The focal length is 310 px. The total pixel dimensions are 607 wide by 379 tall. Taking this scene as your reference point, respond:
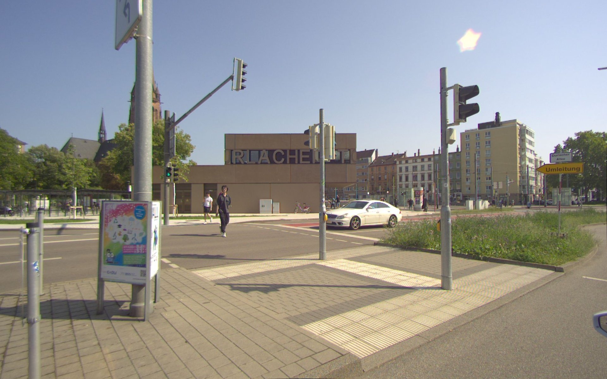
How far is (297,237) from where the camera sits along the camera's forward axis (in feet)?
35.9

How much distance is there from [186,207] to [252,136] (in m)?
9.35

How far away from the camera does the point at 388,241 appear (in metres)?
9.57

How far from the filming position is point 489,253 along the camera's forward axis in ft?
24.4

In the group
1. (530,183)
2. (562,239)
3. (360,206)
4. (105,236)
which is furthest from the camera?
(360,206)

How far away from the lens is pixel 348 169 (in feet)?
99.4

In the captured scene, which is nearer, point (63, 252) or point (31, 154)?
point (63, 252)

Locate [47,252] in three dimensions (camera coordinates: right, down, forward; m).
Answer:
(-6.21, 1.41, 7.48)

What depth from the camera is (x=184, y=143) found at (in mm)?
75023

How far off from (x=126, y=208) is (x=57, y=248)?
6.66 metres

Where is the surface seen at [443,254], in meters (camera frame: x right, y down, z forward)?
(3.36, 1.46, 7.59)

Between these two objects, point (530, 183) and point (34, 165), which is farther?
point (34, 165)

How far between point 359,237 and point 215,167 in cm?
2210

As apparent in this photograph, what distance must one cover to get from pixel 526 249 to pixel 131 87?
8775mm

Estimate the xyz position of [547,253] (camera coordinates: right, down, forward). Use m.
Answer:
(5.54, 1.37, 7.15)

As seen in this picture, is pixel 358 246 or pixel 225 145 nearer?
pixel 358 246

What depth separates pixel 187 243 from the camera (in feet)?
30.1

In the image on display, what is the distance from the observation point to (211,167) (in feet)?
99.4

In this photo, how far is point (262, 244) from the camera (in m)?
9.35

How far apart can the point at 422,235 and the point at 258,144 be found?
23.6 metres

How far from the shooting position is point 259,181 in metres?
30.3

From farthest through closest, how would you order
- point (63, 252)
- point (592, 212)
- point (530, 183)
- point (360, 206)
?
1. point (592, 212)
2. point (360, 206)
3. point (530, 183)
4. point (63, 252)

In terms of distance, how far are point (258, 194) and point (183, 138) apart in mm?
50875
